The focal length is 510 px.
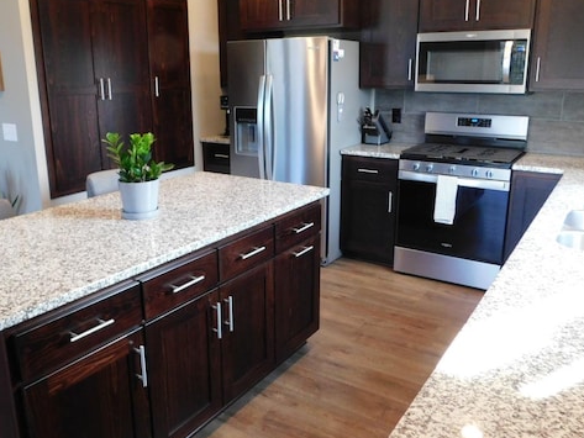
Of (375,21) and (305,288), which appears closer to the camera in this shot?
(305,288)

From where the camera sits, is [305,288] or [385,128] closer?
[305,288]

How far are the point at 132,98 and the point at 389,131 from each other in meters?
2.11

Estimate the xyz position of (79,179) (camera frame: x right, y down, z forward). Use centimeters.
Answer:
(-155, -29, 366)

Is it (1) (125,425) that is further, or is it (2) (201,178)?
(2) (201,178)

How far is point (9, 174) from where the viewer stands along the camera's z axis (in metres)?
3.57

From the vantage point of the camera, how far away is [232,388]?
227 centimetres

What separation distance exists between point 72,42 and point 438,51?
2.57 m

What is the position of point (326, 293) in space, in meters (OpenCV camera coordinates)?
(0.24, 0.52, 3.64)

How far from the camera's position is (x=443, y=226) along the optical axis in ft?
12.1

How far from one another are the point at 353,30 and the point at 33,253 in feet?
10.2

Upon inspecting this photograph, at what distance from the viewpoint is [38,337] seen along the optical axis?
139 cm

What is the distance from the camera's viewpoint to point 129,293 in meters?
1.65

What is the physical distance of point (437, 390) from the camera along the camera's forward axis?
3.26 feet

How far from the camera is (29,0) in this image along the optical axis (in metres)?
3.16

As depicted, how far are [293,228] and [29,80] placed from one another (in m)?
2.13

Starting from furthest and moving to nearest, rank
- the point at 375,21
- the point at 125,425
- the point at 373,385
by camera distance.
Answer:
the point at 375,21
the point at 373,385
the point at 125,425

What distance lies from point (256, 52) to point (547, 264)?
2.88m

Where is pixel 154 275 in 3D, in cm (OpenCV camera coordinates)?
(-47, 19, 173)

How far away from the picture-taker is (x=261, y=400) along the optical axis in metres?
2.47

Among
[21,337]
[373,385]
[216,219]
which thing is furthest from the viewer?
[373,385]

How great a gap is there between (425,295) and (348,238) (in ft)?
2.68

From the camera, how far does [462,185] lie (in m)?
3.53
